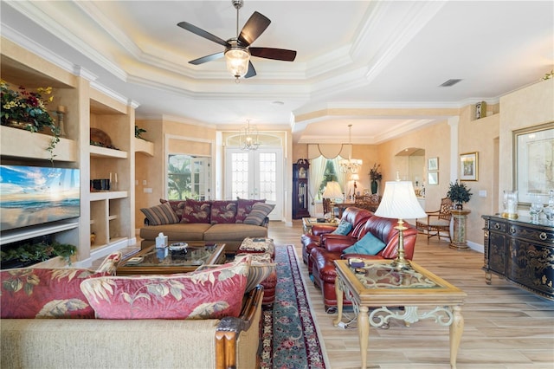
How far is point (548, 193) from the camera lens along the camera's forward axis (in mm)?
3254

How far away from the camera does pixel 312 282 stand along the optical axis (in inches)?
135

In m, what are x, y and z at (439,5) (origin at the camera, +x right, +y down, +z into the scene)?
(1.54, -1.69, 2.51)

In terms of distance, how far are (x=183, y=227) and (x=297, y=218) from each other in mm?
5378

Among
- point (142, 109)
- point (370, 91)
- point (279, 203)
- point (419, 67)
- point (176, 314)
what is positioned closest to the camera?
point (176, 314)

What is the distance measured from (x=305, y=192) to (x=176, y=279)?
8.52 m

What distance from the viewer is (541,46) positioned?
322cm

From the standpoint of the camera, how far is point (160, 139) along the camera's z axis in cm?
665

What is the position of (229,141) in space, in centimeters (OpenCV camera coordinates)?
(-147, -134, 827)

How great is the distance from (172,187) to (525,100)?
7107 mm

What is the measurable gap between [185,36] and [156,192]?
4.08 metres

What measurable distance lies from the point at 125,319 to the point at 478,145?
243 inches

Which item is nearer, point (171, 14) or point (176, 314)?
point (176, 314)

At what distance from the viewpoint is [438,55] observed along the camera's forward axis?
11.2 ft

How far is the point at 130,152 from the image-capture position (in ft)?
17.9

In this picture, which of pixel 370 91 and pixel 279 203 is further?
pixel 279 203

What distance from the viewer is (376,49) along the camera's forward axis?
3736 millimetres

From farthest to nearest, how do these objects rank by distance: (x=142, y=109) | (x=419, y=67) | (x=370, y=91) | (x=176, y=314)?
(x=142, y=109) > (x=370, y=91) > (x=419, y=67) > (x=176, y=314)

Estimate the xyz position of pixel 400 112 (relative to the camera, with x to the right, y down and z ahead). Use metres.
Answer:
(2.59, -1.52, 5.56)

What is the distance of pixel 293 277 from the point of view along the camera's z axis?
3607 mm

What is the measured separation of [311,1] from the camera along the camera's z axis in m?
3.01

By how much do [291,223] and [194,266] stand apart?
517cm
